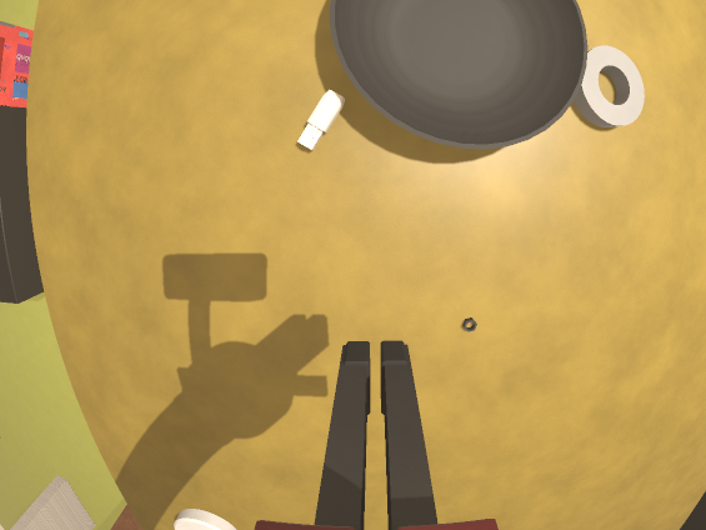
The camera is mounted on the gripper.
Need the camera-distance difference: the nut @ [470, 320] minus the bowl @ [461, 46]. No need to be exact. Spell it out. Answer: two inches
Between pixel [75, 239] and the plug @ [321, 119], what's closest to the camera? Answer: the plug @ [321, 119]
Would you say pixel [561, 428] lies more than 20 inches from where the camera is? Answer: no
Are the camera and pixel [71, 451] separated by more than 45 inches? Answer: yes
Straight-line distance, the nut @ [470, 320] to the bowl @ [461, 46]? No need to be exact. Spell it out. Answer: eight inches
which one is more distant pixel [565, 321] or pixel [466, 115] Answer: pixel [565, 321]
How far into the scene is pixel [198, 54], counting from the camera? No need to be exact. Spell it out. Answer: nine inches
